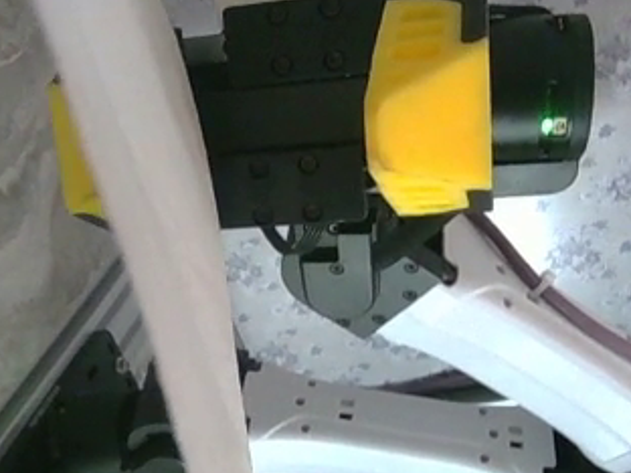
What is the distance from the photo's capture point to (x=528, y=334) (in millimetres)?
400

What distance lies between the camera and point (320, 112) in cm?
24.3

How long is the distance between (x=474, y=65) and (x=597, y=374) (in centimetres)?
28.4

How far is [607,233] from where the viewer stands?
2.475 ft

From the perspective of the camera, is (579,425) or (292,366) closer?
(579,425)

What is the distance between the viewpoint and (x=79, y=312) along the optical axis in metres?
0.609

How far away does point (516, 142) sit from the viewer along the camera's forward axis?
0.322 meters

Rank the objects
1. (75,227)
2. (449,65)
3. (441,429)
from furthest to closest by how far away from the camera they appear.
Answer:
(75,227) > (441,429) > (449,65)

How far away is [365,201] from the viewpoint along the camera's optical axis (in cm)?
24.7

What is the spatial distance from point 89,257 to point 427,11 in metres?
0.487

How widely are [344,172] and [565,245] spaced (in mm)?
568

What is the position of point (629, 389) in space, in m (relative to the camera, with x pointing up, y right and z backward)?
(-0.080, 0.162, -0.423)

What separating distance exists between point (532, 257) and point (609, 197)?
0.290 ft

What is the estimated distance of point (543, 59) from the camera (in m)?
0.306

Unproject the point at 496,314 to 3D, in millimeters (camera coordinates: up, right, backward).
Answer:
(-38, 86, -391)

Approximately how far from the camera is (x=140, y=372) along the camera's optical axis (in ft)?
2.218

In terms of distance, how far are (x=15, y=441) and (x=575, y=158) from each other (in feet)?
1.279

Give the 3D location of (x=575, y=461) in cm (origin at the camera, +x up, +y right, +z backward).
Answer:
(-13.3, 15.2, -47.6)

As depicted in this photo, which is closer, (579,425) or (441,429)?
(579,425)

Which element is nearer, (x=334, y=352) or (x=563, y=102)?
(x=563, y=102)

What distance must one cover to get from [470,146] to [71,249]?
1.612ft

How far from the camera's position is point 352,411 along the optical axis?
494mm

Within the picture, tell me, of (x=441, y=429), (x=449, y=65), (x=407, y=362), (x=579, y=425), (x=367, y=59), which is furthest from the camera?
(x=407, y=362)
